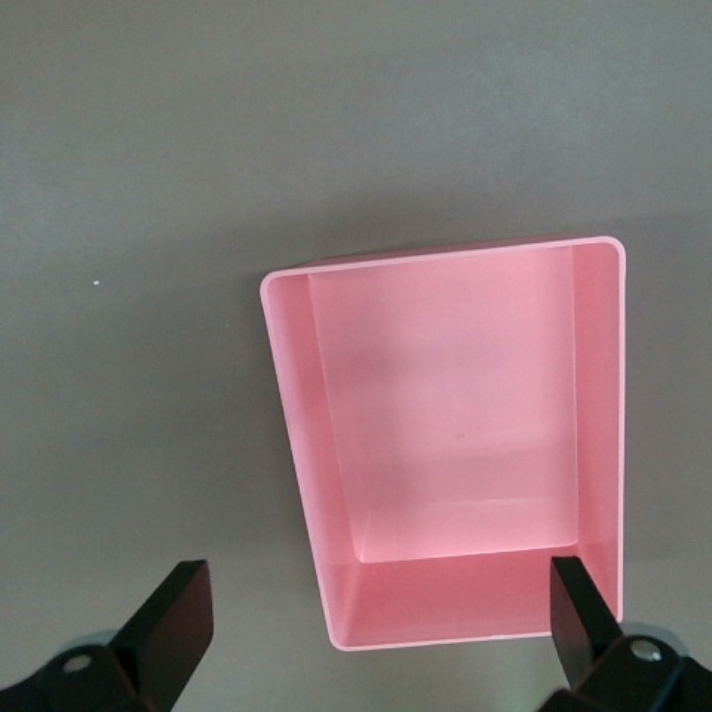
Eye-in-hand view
### Width of the pink bin please. [centimeters]
24.2 centimeters

### How far does the pink bin lie from the point of view of this shot (centimeters)?
51.9 centimeters

